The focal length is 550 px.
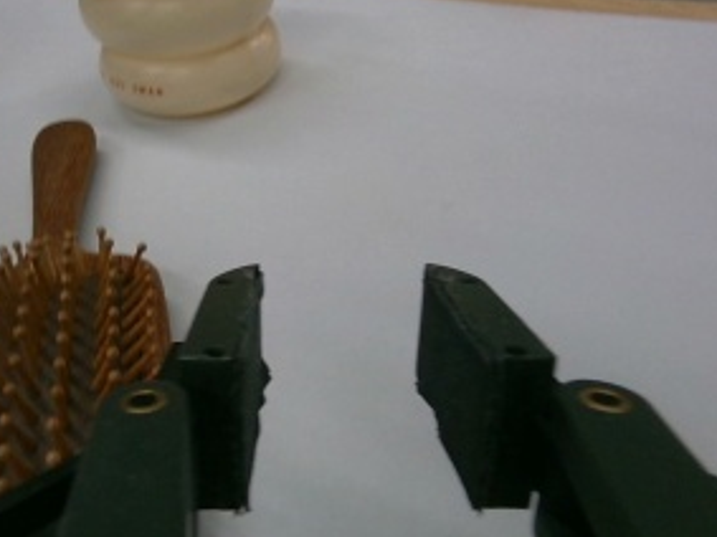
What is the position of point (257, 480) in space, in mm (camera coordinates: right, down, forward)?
(-28, 59, 149)

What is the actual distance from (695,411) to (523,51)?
0.785ft

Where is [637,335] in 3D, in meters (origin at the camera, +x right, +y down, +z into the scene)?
(0.088, 0.021, 0.186)

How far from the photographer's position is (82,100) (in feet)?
1.023

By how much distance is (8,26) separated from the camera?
1.324 feet

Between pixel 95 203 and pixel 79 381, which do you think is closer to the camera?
pixel 79 381

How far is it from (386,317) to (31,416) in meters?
0.112

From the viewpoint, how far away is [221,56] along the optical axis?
276mm

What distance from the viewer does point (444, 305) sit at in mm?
91

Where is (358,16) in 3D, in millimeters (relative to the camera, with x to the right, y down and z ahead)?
(-1, -175, 387)

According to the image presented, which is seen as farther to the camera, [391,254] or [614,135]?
[614,135]

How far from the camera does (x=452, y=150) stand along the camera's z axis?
0.864ft

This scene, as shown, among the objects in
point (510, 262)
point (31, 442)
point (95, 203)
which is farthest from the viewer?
point (95, 203)

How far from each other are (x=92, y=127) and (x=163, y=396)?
24.0cm

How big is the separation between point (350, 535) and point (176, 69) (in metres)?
0.231

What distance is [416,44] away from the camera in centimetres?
35.1

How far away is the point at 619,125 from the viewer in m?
0.276

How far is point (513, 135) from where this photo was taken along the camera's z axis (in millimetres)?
271

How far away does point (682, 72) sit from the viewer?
1.023 feet

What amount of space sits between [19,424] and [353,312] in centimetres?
10.7

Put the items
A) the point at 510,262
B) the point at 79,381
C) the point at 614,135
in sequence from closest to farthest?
the point at 79,381 → the point at 510,262 → the point at 614,135

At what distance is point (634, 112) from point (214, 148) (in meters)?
0.206

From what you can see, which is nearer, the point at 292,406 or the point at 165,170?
the point at 292,406
